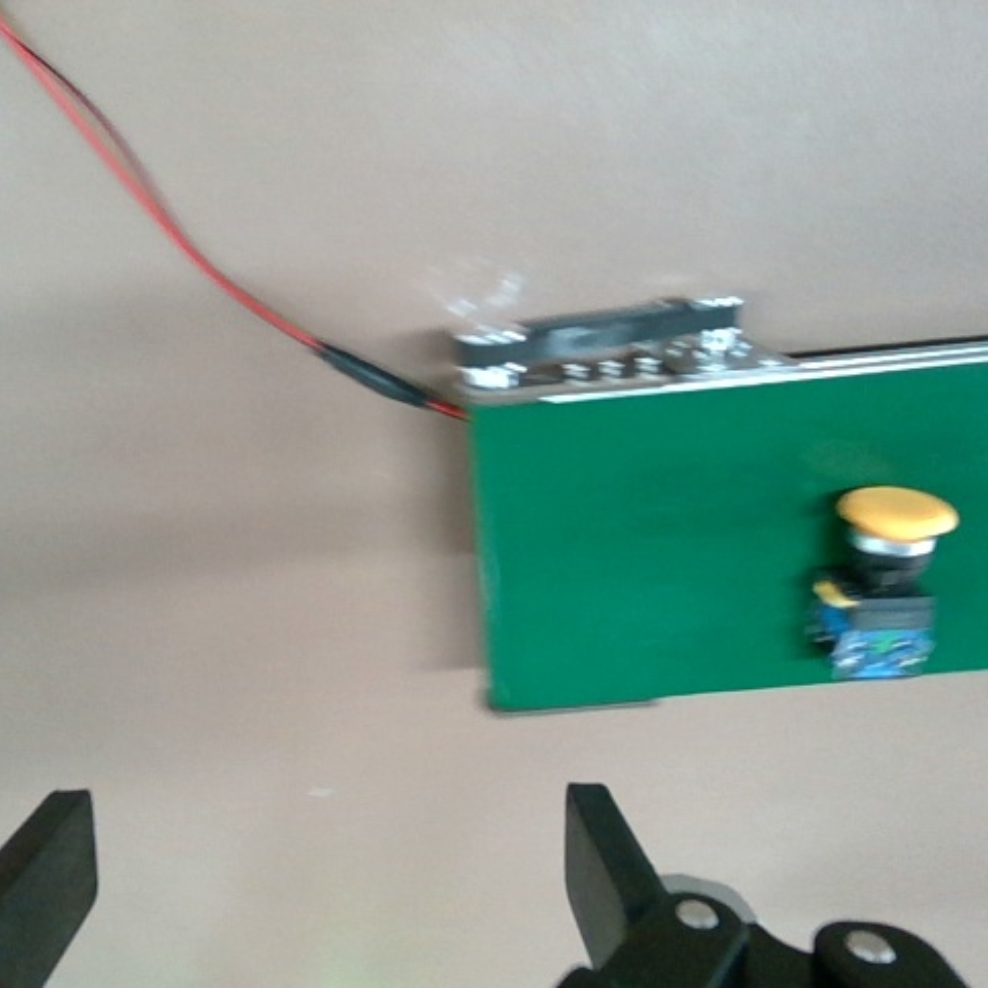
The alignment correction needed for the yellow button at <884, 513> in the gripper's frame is 21.2 centimetres to the right and 4.4 centimetres up.
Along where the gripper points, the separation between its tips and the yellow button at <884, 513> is 16.1 centimetres.
